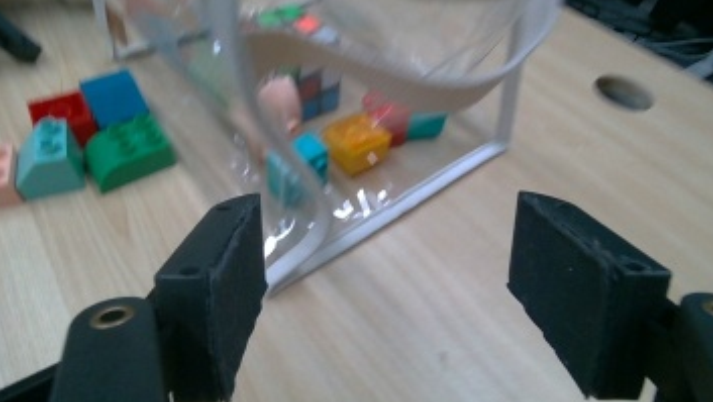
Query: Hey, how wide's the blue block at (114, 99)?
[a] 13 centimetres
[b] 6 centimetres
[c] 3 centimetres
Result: [c] 3 centimetres
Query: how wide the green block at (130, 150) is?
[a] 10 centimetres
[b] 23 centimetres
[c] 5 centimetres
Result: [c] 5 centimetres
